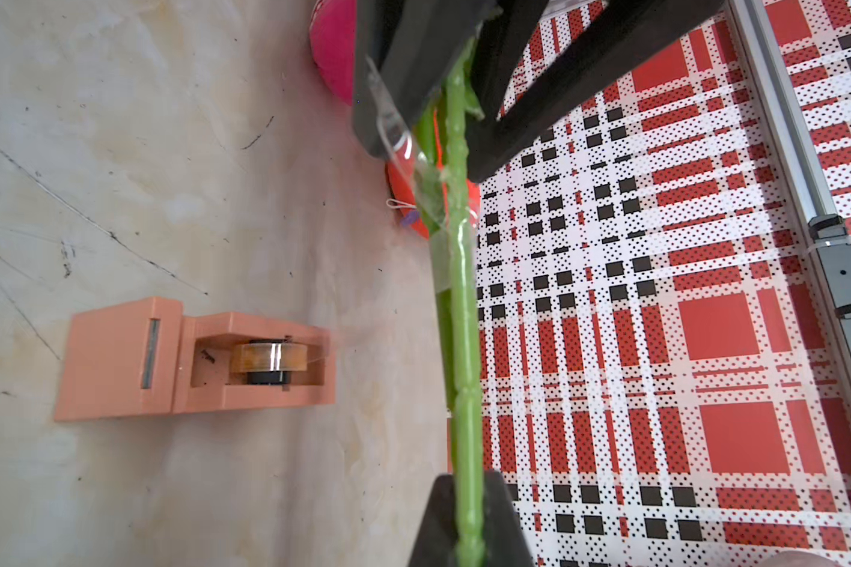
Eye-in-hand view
In this image, how far are the gripper's fingertips from the green stems @ column 464, row 361? Reply in plain English.

Distance is 3.9cm.

